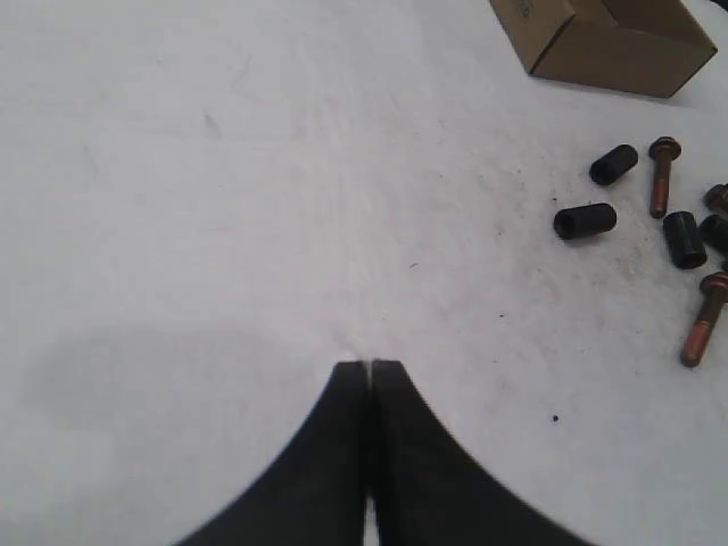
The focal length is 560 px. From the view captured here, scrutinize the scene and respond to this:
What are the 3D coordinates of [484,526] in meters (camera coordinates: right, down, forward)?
(0.013, 0.031, 0.063)

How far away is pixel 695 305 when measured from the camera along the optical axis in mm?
334

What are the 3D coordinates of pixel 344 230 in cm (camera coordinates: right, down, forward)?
(-1.0, -0.9, 26.9)

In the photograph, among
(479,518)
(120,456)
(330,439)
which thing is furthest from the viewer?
(120,456)

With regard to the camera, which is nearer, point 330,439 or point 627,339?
point 330,439

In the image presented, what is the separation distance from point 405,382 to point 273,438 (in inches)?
4.50

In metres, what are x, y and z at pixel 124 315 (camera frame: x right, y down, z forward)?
(-0.088, 0.025, 0.207)

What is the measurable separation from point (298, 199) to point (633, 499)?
0.199 m

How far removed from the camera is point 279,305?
0.233 meters

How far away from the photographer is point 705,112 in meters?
0.484

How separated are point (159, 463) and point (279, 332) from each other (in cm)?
6.4

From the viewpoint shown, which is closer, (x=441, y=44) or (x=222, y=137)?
(x=222, y=137)

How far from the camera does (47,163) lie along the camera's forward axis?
0.756ft

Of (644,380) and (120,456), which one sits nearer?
(120,456)

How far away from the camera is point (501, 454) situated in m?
0.232

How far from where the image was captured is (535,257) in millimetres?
308

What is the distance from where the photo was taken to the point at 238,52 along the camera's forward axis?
0.313 m

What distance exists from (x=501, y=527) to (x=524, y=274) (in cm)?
24.5

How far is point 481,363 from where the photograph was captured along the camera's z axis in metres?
0.255

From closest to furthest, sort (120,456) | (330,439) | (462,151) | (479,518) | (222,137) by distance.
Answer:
(479,518) → (330,439) → (120,456) → (222,137) → (462,151)

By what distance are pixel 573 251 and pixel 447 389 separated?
5.15 inches

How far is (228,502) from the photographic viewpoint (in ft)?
0.609

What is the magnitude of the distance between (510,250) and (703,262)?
5.25 inches
